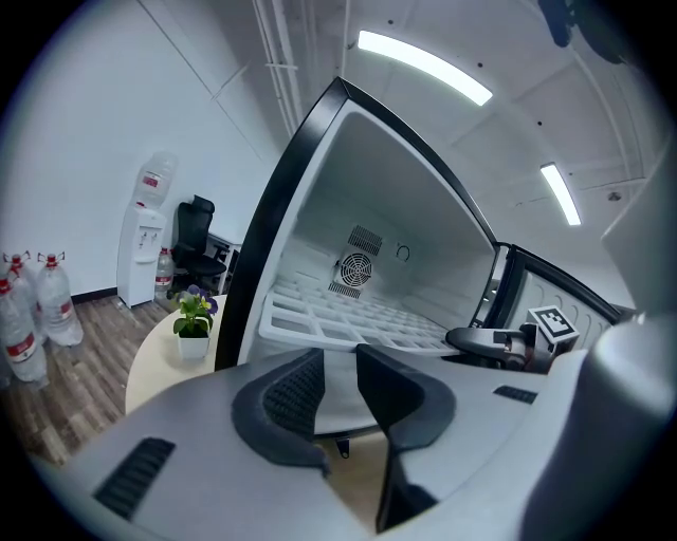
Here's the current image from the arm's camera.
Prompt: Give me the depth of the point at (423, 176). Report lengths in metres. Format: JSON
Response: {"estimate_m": 0.17}

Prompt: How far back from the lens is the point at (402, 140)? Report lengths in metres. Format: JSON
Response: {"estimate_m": 0.13}

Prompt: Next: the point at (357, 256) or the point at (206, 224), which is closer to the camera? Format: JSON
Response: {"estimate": "point at (357, 256)"}

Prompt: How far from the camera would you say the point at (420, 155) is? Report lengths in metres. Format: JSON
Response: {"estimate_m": 0.14}

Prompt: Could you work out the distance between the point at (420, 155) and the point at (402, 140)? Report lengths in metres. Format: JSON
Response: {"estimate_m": 0.03}

